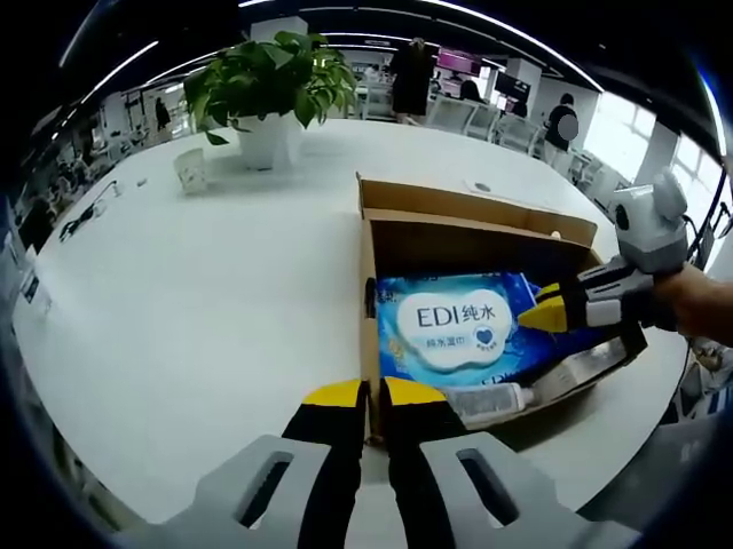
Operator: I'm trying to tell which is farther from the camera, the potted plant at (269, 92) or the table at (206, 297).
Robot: The potted plant
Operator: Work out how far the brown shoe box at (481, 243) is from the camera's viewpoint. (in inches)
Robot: About 8.2 in
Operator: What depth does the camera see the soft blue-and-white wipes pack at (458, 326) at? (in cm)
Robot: About 19.5 cm
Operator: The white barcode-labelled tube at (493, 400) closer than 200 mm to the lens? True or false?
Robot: True
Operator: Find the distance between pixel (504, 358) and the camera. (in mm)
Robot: About 177 mm
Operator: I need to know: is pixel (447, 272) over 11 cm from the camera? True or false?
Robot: True
